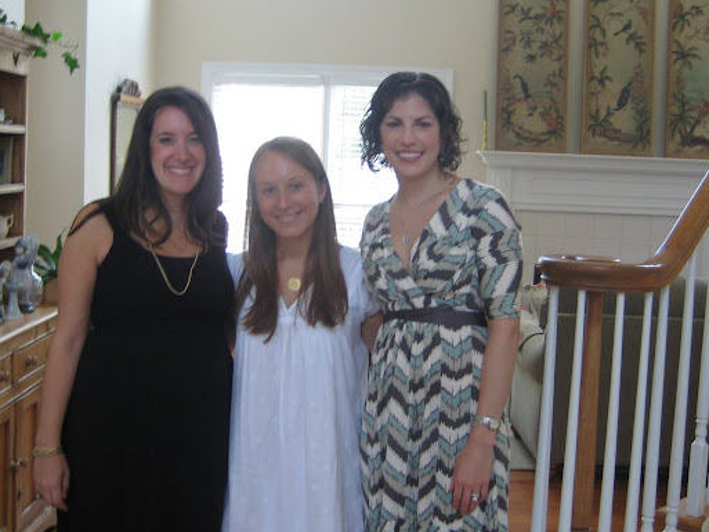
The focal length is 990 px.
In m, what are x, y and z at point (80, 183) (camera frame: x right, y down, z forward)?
(-1.55, -0.47, 5.54)

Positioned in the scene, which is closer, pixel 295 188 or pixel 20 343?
pixel 295 188

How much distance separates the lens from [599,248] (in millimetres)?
7611

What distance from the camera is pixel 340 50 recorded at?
7609mm

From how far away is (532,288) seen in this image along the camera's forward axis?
6217 millimetres

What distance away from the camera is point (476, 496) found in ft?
6.63

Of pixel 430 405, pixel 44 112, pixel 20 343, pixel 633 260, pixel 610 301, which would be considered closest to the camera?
pixel 430 405

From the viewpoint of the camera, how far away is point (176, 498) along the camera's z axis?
2.08 m

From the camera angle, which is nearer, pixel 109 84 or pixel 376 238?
pixel 376 238

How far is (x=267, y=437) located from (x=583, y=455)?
707mm

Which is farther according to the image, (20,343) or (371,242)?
(20,343)

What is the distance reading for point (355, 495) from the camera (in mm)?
2127

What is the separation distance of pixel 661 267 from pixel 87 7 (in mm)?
4277

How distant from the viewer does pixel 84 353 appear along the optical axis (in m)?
2.09

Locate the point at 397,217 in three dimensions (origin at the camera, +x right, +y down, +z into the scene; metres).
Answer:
(0.09, -0.11, 2.15)

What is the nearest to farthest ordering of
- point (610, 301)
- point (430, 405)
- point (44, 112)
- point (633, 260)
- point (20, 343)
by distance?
1. point (430, 405)
2. point (20, 343)
3. point (610, 301)
4. point (44, 112)
5. point (633, 260)

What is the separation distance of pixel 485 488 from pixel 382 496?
217 mm

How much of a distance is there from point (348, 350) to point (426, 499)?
1.15 ft

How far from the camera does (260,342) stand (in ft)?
6.82

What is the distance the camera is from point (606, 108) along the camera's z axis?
24.7 ft

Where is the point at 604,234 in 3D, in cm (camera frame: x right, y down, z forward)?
(192, -24, 761)

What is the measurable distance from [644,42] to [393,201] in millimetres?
5986

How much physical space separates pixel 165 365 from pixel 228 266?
273 millimetres
